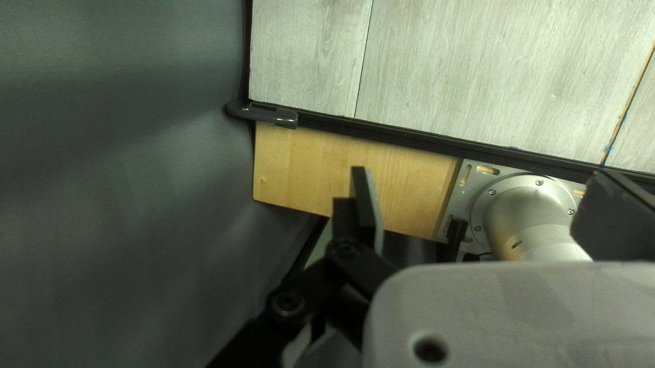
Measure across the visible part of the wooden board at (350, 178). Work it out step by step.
Physical span ≈ 28.8 cm
Endpoints: (255, 158), (446, 199)
Span in the image = √((446 − 255)² + (199 − 158)²) = 195 px
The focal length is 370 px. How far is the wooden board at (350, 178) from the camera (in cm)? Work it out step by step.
Depth = focal length × physical span ÷ span in the image = 370 × 28.8 ÷ 195 = 54.6 cm
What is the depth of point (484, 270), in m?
0.080
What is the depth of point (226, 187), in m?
0.522
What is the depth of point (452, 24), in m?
0.434
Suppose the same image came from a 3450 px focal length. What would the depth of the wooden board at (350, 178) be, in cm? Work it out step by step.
Depth = focal length × physical span ÷ span in the image = 3450 × 28.8 ÷ 195 = 509.5 cm
